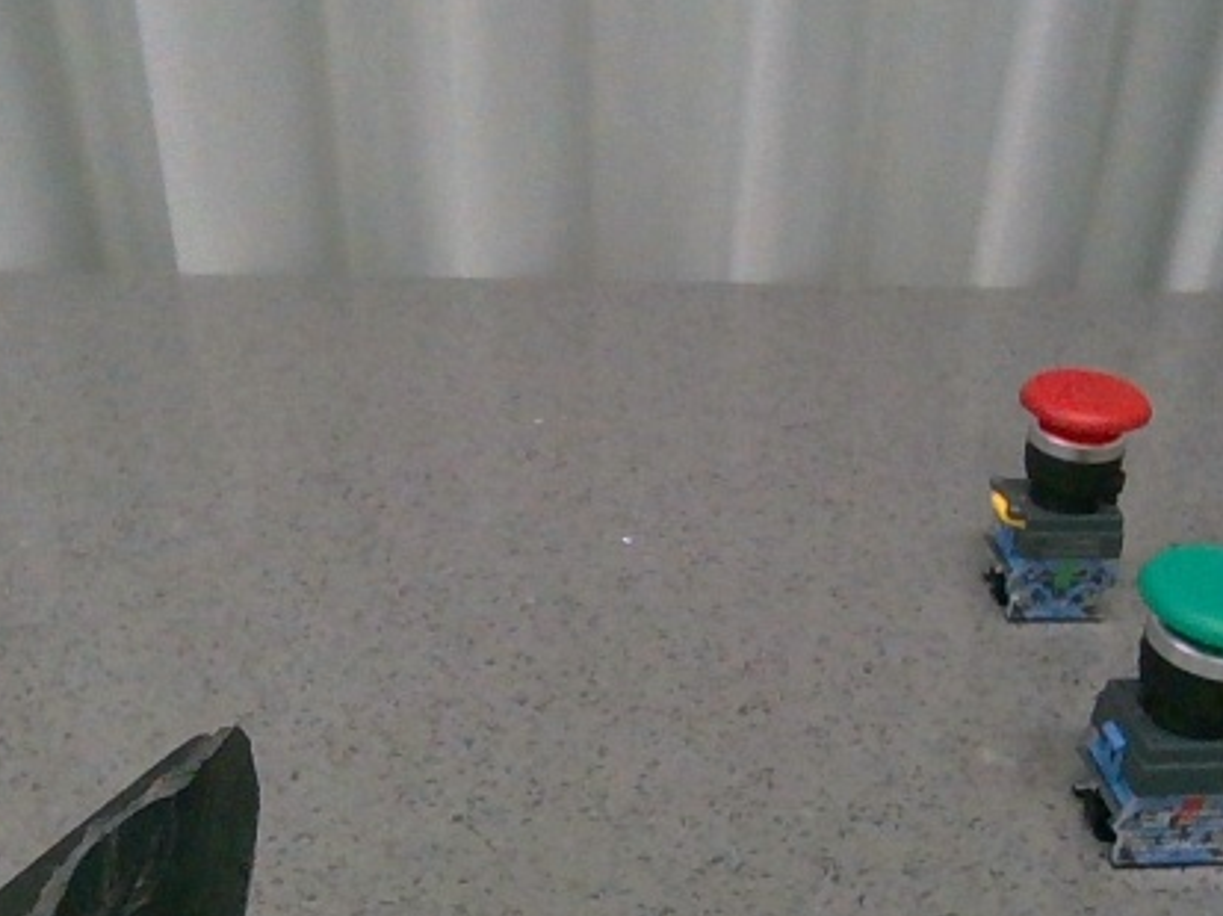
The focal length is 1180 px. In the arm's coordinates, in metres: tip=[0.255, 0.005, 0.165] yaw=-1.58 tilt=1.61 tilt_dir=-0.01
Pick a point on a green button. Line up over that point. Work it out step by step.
Green button: pixel (1221, 595)
Going straight down, the gripper lands: below the picture
Gap right in the picture ~ 0.128 m
Gap up in the picture ~ 0.142 m
Picture right, in the arm's axes = (cos(yaw), sin(yaw)) = (cos(-1.58), sin(-1.58)) = (-0.009, -1.000)
Picture up, in the arm's axes = (-sin(yaw), cos(yaw)) = (1.000, -0.009)
Move = gap right * picture right + gap up * picture up = 0.128 * (-0.009, -1.000) + 0.142 * (1.000, -0.009) = (0.141, -0.129) m
New position = tip + move = (0.255, 0.005) + (0.141, -0.129) = (0.396, -0.124) m
Length of the move = sqrt(0.141**2 + (-0.129)**2) = 0.191 m
Lined up before the move (within 0.02 m)? 0.191 >= 0.02, so no
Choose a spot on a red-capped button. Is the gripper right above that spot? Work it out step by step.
Red-capped button: pixel (1082, 403)
Going straight down, the gripper lands: below the picture
Gap right in the picture ~ 0.132 m
Gap up in the picture ~ 0.245 m
Picture right, in the arm's axes = (cos(yaw), sin(yaw)) = (cos(-1.58), sin(-1.58)) = (-0.009, -1.000)
Picture up, in the arm's axes = (-sin(yaw), cos(yaw)) = (1.000, -0.009)
Move = gap right * picture right + gap up * picture up = 0.132 * (-0.009, -1.000) + 0.245 * (1.000, -0.009) = (0.244, -0.134) m
New position = tip + move = (0.255, 0.005) + (0.244, -0.134) = (0.499, -0.129) m
Length of the move = sqrt(0.244**2 + (-0.134)**2) = 0.278 m
Lined up (within 0.02 m)? 0.278 >= 0.02, so no
